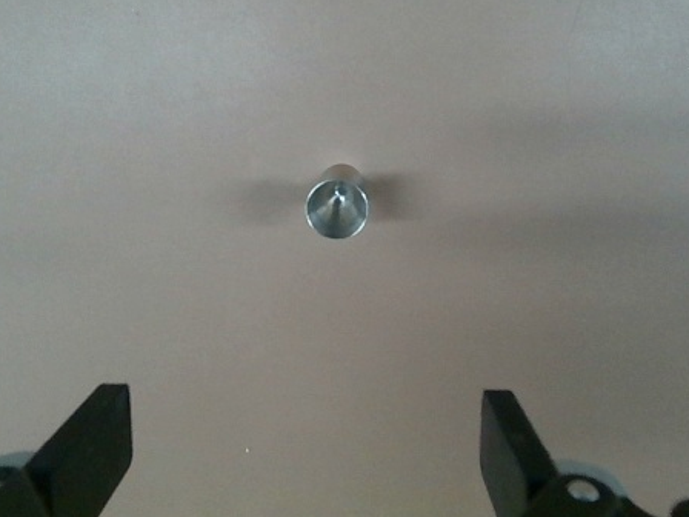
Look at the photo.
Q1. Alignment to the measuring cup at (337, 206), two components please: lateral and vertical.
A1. Right by 0.004 m, up by 0.025 m

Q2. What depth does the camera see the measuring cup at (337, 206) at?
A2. 0.473 m

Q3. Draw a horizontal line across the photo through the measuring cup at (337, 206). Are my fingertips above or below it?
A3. Below

